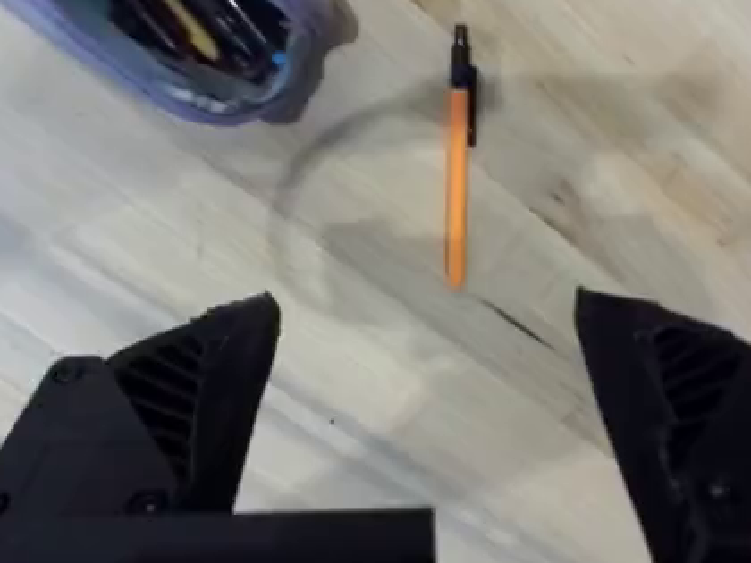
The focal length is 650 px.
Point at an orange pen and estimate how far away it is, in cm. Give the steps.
Pixel: (464, 74)
Edges: (453, 288), (466, 28)
Span in the image = √((466 − 453)² + (288 − 28)²) = 260 px
Physical span ≈ 14.4 cm
Depth = focal length × physical span ÷ span in the image = 650 × 14.4 ÷ 260 = 36.0 cm
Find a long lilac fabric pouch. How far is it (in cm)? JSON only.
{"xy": [59, 4], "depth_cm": 25.9}
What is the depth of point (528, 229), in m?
0.380
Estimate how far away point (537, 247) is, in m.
0.383
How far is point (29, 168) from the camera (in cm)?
35.7
